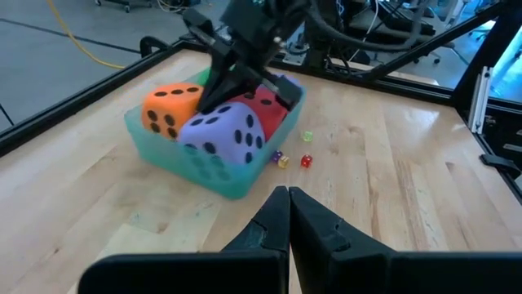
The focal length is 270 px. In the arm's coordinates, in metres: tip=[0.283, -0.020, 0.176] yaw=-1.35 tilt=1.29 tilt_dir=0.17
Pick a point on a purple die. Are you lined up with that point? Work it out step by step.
Purple die: at (222, 135)
Spot straight below the gripper: below the image
Offset right in the image: about -0.043 m
Offset up in the image: about 0.178 m
Image right, in the arm's axes = (cos(yaw), sin(yaw)) = (cos(-1.35), sin(-1.35)) = (0.219, -0.976)
Image up, in the arm's axes = (-sin(yaw), cos(yaw)) = (0.976, 0.219)
Move = offset right * image right + offset up * image up = -0.043 * (0.219, -0.976) + 0.178 * (0.976, 0.219) = (0.164, 0.081) m
Target = tip + move = (0.283, -0.020) + (0.164, 0.081) = (0.447, 0.061) m
Distance to move = sqrt(0.164^2 + 0.081^2) = 0.183 m
Lined up (within 0.02 m)? 0.183 >= 0.02, so no
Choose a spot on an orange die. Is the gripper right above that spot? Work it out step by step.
Orange die: at (170, 106)
Spot straight below the gripper: below the image
Offset right in the image: about -0.115 m
Offset up in the image: about 0.220 m
Image right, in the arm's axes = (cos(yaw), sin(yaw)) = (cos(-1.35), sin(-1.35)) = (0.219, -0.976)
Image up, in the arm's axes = (-sin(yaw), cos(yaw)) = (0.976, 0.219)
Move = offset right * image right + offset up * image up = -0.115 * (0.219, -0.976) + 0.220 * (0.976, 0.219) = (0.190, 0.160) m
Target = tip + move = (0.283, -0.020) + (0.190, 0.160) = (0.473, 0.140) m
Distance to move = sqrt(0.190^2 + 0.160^2) = 0.248 m
Lined up (within 0.02 m)? 0.248 >= 0.02, so no
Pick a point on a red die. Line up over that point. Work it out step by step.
Red die: at (265, 106)
Spot straight below the gripper: below the image
Offset right in the image: about 0.006 m
Offset up in the image: about 0.252 m
Image right, in the arm's axes = (cos(yaw), sin(yaw)) = (cos(-1.35), sin(-1.35)) = (0.219, -0.976)
Image up, in the arm's axes = (-sin(yaw), cos(yaw)) = (0.976, 0.219)
Move = offset right * image right + offset up * image up = 0.006 * (0.219, -0.976) + 0.252 * (0.976, 0.219) = (0.247, 0.049) m
Target = tip + move = (0.283, -0.020) + (0.247, 0.049) = (0.530, 0.029) m
Distance to move = sqrt(0.247^2 + 0.049^2) = 0.252 m
Lined up before the move (within 0.02 m)? 0.252 >= 0.02, so no
